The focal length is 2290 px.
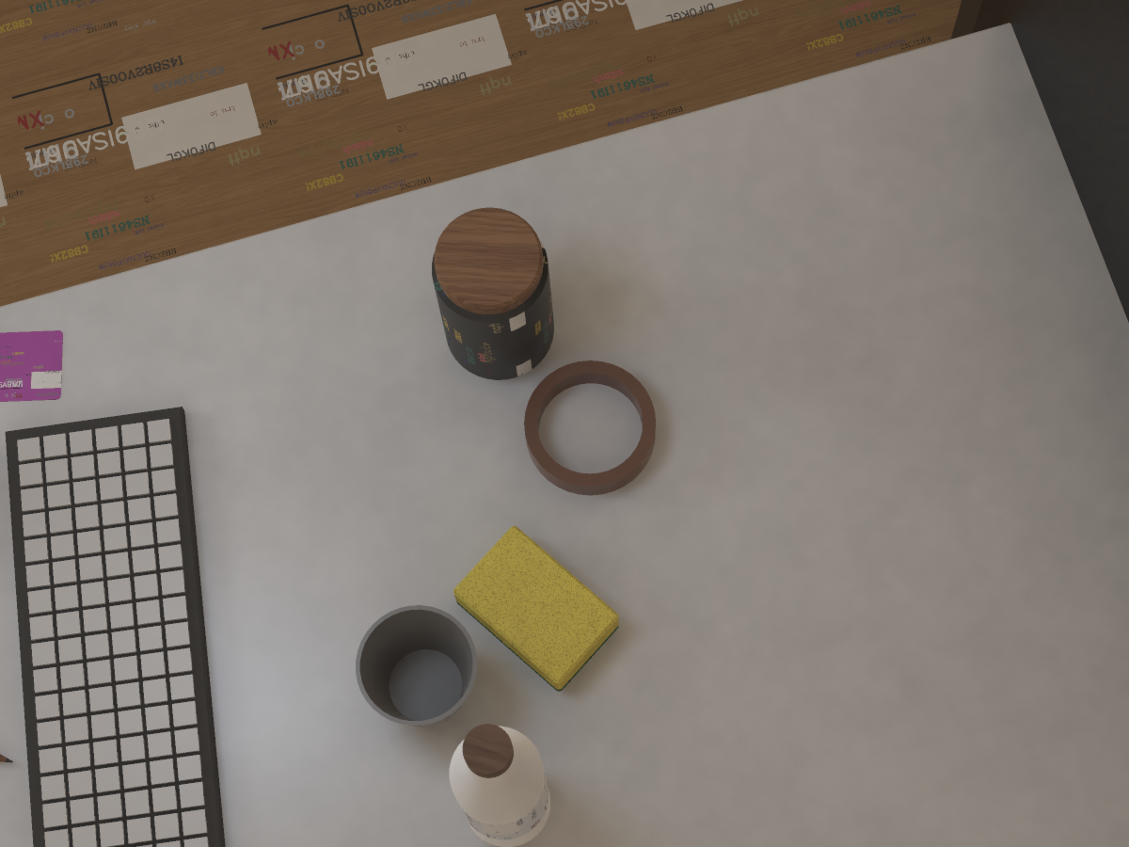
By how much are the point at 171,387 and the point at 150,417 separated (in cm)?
3.3

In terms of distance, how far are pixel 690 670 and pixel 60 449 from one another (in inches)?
18.94

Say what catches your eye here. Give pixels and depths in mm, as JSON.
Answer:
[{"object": "bottle", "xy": [500, 785], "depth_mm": 1407}]

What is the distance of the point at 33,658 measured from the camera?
160.9 cm

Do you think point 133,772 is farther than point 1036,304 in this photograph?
No

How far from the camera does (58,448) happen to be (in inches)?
65.14

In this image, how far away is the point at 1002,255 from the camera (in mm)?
1697

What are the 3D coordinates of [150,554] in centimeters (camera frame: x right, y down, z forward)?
(-29.5, 9.4, 162.9)

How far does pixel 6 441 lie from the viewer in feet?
5.45

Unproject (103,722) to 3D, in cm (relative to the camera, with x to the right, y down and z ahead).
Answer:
(-32.2, 20.8, 159.3)

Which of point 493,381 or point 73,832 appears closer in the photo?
point 73,832

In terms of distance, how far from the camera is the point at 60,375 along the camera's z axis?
1689mm

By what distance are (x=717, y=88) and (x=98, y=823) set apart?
1445 mm

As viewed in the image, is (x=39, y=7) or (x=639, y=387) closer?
(x=639, y=387)

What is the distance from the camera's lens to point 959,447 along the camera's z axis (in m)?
1.65

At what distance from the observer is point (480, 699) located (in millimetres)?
1608

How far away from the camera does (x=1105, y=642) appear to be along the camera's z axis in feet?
5.27

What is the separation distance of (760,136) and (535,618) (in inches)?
16.36
